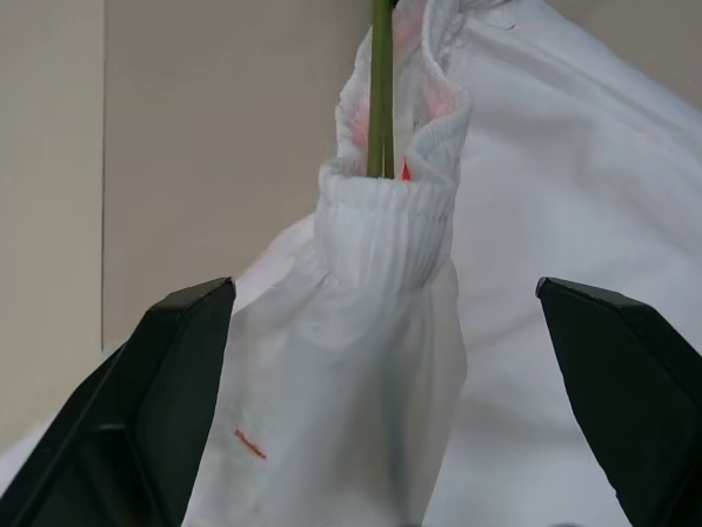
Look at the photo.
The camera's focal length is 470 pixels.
Question: Tell me if the shorts located at (519, 255) is nearer to the camera than 11 centimetres. Reply YES or NO.
Answer: NO.

Question: Camera distance of point (296, 221)? Roughly is fine.
Answer: About 25 centimetres.

Question: Tell me the distance from the viewpoint to point (695, 208). Roughly is fine.
Answer: About 20 centimetres.

Question: Where along the depth axis is point (683, 226), counting from the camera? Roughly is fine.
Answer: About 20 centimetres.

